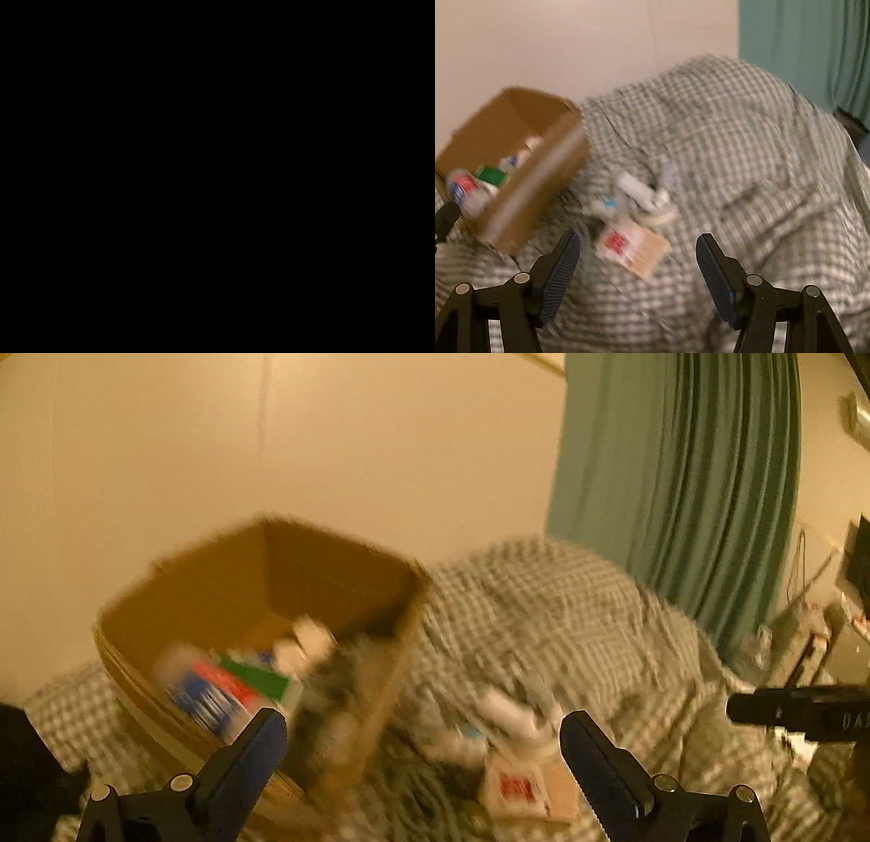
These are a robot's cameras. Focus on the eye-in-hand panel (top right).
The image puts the checked bedcover seen at [762, 152] at a depth of 15.4 inches.
Measured in 3D, the distance from point [754, 179] to the checked bedcover seen at [762, 152] is 2.4 inches.
Relative to the camera, point [712, 221] sits at a depth of 13.9 inches.
Looking at point [754, 179] and point [640, 141], what sits nearer the lens is point [754, 179].
In the comparison between point [668, 185] and point [618, 323], the closer to the camera is point [618, 323].
